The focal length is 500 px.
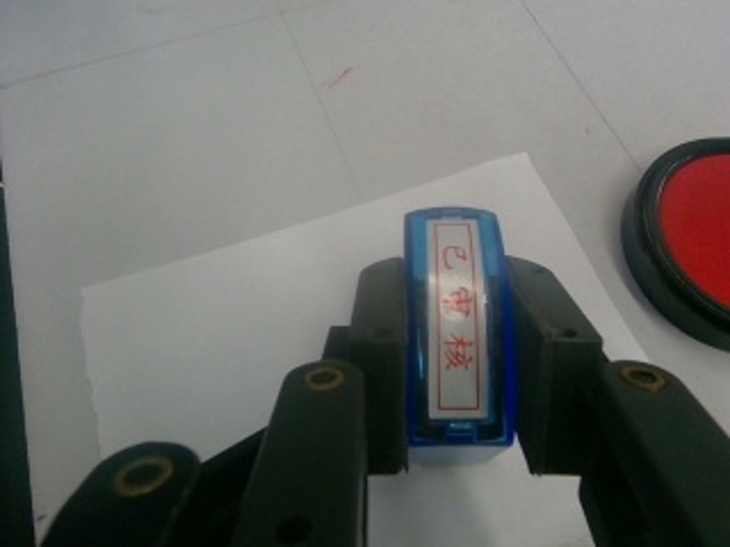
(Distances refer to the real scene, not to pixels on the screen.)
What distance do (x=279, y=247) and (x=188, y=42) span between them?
0.10 metres

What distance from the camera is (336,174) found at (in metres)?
0.17

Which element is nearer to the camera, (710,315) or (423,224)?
(423,224)

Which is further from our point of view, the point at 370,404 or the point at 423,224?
the point at 423,224

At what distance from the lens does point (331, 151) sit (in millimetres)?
170

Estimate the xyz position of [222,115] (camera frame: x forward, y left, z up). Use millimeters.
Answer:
(179, 50, 56)

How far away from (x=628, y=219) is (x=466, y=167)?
0.178ft

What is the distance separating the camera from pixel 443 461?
0.12m

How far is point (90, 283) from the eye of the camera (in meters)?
0.16

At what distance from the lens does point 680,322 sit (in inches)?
5.30

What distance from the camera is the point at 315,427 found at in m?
0.06

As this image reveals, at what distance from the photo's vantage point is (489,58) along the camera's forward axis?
0.602 ft

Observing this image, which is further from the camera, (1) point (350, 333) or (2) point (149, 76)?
(2) point (149, 76)

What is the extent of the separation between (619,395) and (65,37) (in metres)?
0.23

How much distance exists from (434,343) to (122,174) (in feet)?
0.44

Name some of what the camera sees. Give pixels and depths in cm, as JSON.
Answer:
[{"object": "blue stamp", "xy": [455, 331], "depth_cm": 8.8}]

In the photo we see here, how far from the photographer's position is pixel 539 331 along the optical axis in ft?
0.25

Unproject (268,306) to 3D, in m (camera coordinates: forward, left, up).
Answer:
(0.149, 0.028, -0.010)
